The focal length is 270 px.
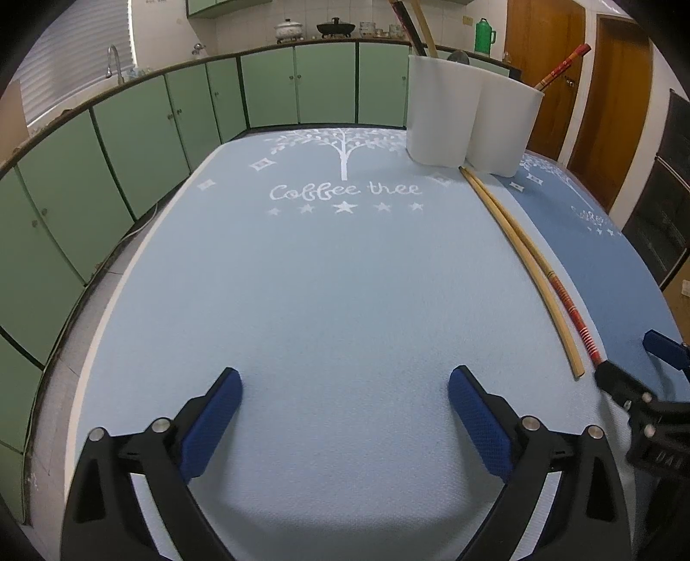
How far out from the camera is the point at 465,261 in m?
0.164

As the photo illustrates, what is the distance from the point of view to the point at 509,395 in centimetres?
10.7

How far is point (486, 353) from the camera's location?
12.3cm

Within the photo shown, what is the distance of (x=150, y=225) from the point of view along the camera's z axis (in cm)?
108.7

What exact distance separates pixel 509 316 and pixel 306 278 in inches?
4.91

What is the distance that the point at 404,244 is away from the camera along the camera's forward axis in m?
0.174

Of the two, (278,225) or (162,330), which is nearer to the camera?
(162,330)

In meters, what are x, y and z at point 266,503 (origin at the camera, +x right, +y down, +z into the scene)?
(-0.032, 0.087, 0.080)

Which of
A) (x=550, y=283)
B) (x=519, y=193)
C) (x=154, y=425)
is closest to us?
(x=154, y=425)

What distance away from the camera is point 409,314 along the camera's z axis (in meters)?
0.139

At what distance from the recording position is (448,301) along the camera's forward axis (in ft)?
0.472

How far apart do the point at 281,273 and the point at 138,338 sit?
0.339ft

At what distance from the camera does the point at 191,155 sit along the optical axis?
1.283 m

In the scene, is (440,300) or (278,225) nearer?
(440,300)

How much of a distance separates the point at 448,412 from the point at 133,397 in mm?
164

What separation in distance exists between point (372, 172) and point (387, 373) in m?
0.197

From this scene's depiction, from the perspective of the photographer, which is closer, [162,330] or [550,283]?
[162,330]

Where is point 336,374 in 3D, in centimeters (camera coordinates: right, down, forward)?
(-0.4, 3.7, 11.9)

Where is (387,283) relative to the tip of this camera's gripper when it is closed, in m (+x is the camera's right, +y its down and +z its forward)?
(0.025, -0.041, 0.022)

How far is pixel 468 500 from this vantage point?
0.078 metres

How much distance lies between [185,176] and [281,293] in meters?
1.645

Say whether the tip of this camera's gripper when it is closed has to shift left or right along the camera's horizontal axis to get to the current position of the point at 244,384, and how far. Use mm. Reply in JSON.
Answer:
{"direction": "left", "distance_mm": 48}

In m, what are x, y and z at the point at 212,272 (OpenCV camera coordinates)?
(-0.087, -0.014, 0.159)

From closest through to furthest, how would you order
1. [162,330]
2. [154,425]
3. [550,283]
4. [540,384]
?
[154,425] → [540,384] → [162,330] → [550,283]

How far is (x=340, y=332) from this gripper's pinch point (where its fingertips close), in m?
0.016

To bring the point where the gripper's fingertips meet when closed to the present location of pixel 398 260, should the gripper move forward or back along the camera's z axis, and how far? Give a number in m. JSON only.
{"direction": "forward", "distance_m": 0.033}

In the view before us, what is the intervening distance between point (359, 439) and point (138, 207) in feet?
4.952
